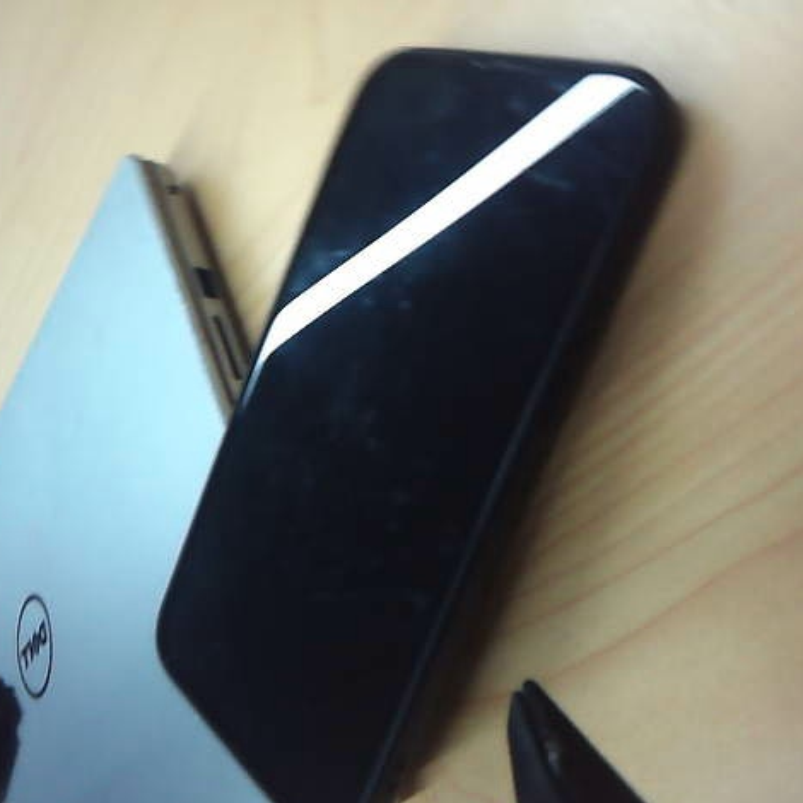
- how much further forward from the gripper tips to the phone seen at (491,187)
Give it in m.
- 0.092 meters
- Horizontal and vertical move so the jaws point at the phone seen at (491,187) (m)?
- 0.037 meters right; 0.039 meters up
